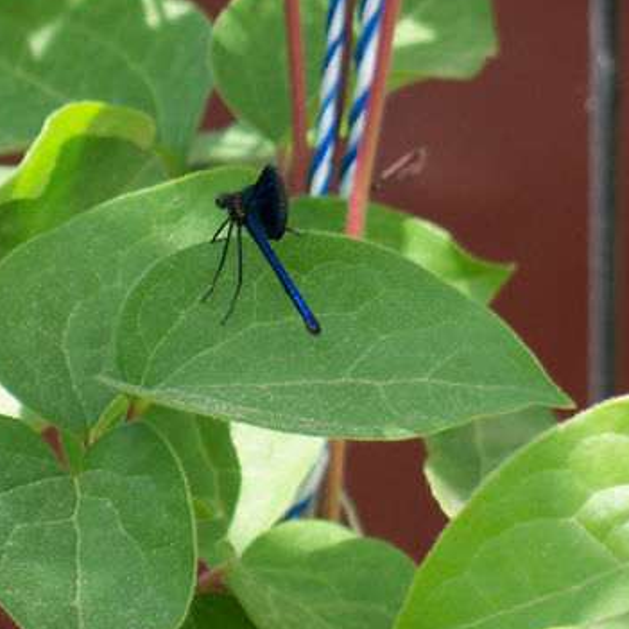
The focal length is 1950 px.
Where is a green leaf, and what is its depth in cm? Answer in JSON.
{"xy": [336, 371], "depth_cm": 35.2}
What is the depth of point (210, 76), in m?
0.492
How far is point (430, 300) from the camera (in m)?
0.356
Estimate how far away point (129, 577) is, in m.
0.339
